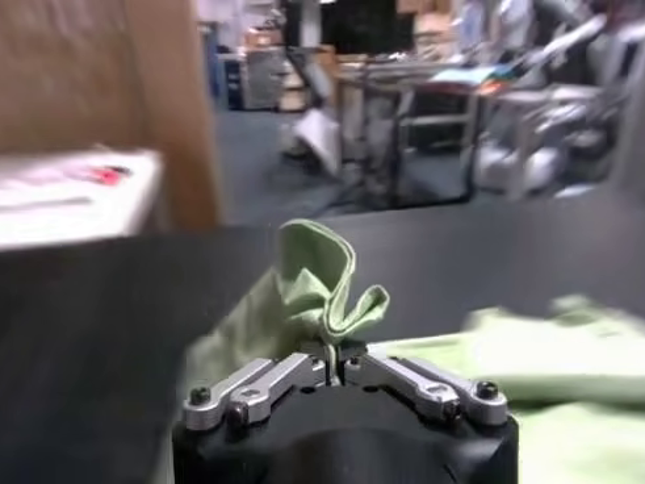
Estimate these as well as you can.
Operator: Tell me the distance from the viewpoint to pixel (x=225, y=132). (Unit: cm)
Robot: The camera sees pixel (x=225, y=132) at a depth of 499.7 centimeters.
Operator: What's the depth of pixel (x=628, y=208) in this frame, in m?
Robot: The camera sees pixel (x=628, y=208) at a depth of 0.639 meters.
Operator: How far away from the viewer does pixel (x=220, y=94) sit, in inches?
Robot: Pixel (x=220, y=94) has a depth from the camera of 266.8 inches.
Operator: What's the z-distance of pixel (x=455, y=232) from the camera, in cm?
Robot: Measured from the camera, pixel (x=455, y=232) is 57.9 centimeters away.
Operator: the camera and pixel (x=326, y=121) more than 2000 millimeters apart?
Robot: Yes
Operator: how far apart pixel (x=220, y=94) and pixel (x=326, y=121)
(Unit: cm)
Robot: Pixel (x=220, y=94) and pixel (x=326, y=121) are 394.8 centimeters apart.
